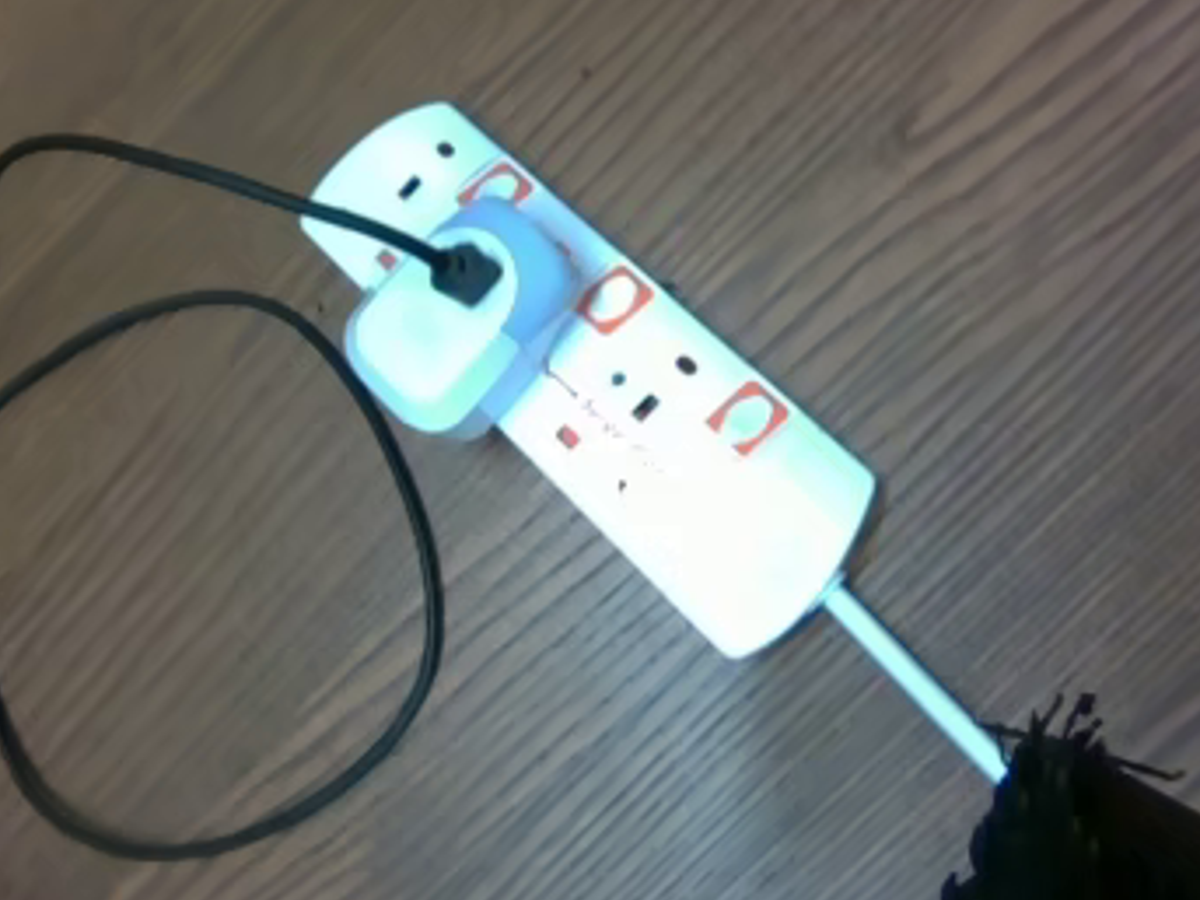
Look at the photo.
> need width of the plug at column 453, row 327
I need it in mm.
66 millimetres
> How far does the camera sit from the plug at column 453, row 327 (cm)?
32.6 centimetres
